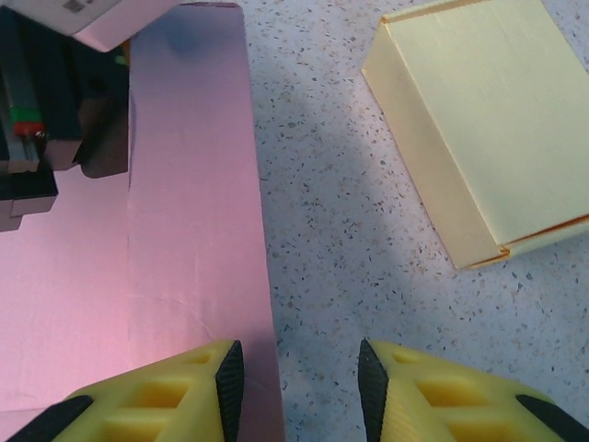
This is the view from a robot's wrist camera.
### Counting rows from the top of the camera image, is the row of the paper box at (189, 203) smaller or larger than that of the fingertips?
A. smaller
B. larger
A.

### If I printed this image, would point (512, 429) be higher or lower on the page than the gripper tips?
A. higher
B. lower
B.

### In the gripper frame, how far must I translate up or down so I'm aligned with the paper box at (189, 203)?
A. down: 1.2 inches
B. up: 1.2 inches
B.

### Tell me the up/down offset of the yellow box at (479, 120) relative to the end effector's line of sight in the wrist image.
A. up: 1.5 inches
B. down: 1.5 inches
A.

